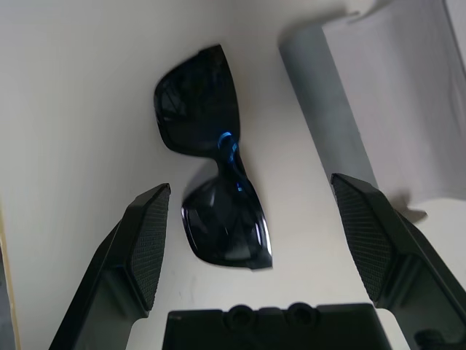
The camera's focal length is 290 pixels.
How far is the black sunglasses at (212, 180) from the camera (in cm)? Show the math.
True size ≈ 13.5 cm
Edge pixels: (185, 60), (233, 267)
Size in pixels = √((233 - 185)² + (267 - 60)²) = 212 px
Distance from the camera = focal length × true size / size in pixels = 290 × 13.5 / 212 = 18.5 cm
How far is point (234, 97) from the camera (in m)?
0.17
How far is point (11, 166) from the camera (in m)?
0.17
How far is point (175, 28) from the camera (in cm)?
18.7
